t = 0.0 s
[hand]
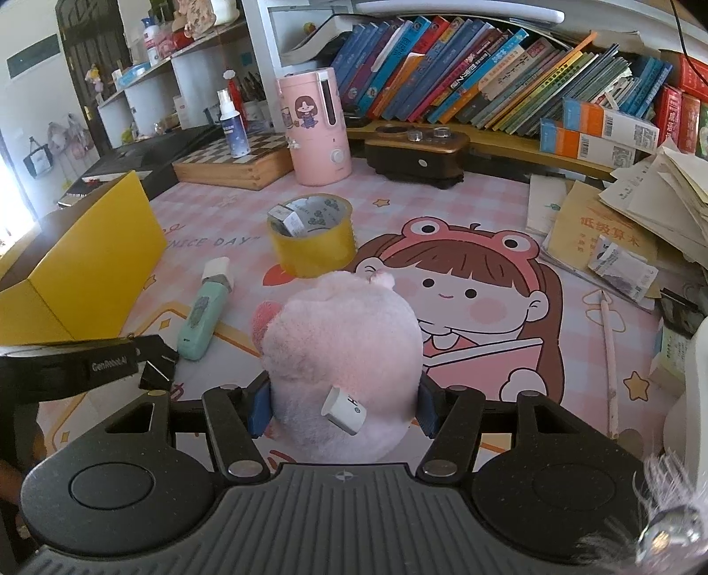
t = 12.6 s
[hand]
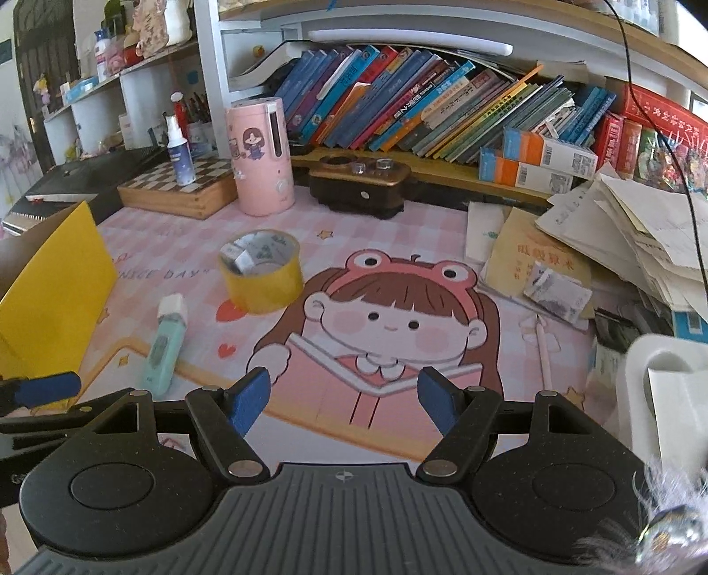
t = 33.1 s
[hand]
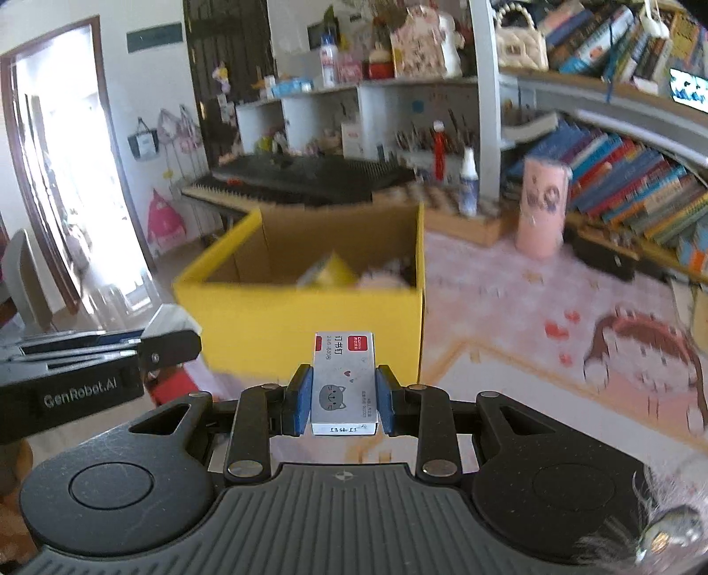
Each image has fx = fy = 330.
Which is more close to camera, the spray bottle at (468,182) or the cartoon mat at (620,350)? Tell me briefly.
The cartoon mat is closer to the camera.
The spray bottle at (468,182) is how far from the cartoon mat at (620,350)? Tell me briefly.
Roughly 37.5 cm in a straight line.
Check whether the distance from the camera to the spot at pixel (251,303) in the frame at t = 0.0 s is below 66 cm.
Yep.
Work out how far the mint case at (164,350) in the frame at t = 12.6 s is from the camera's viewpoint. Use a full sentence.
The camera is 24.9 cm from the mint case at (164,350) in the frame at t = 12.6 s.
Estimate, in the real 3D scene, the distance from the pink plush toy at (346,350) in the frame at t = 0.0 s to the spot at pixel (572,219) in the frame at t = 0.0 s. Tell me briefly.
Looks like 32.2 cm.
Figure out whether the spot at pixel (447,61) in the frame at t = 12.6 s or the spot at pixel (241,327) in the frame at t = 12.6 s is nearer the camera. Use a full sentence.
It looks like the spot at pixel (241,327) in the frame at t = 12.6 s is nearer.
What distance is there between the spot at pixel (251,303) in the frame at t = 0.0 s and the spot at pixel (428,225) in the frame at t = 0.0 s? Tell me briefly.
Around 19.7 cm, point to point.
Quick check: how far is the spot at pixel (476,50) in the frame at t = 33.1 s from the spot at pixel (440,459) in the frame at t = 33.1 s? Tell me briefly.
Close to 70.8 cm.
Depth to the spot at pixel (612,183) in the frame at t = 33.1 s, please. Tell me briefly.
47.4 cm.
